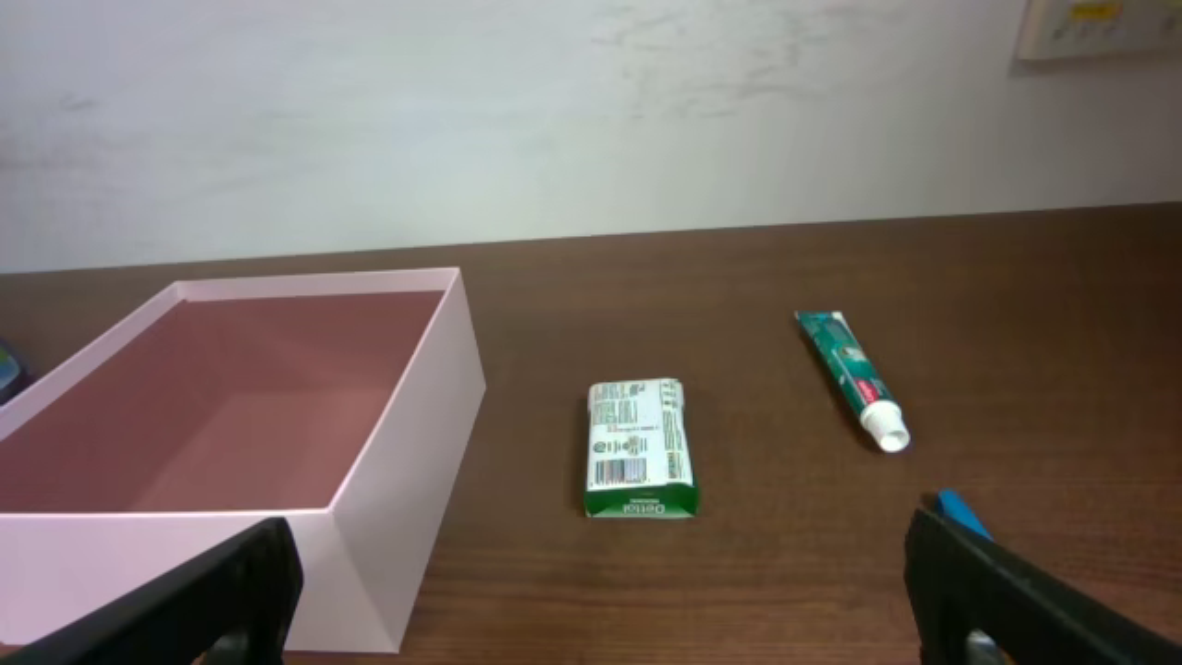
Input: If you covered the half of the photo that does show the teal toothpaste tube, which half would stay visible, left or right?
A: right
B: left
Output: B
Input: After turning the image a quarter turn counterclockwise, would the green soap packet at [641, 486] sit below or above the teal toothpaste tube?
A: below
B: above
Output: A
